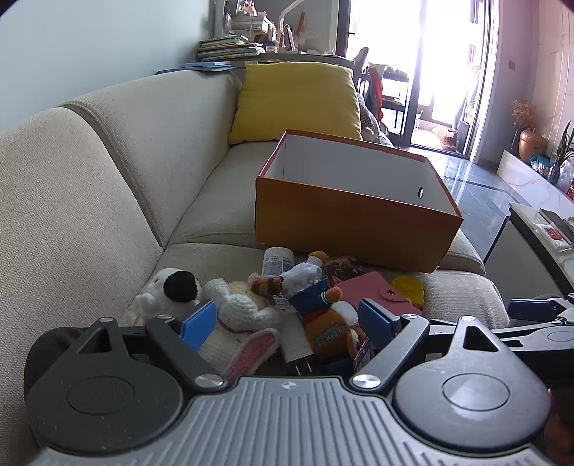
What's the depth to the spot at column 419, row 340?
Around 3.1 in.

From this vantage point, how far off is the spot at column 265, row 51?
Around 48.0 in.

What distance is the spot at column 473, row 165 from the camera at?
Around 90.3 in.

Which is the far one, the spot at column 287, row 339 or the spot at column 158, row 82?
The spot at column 158, row 82.

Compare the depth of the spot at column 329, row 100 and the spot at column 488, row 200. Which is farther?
The spot at column 488, row 200.

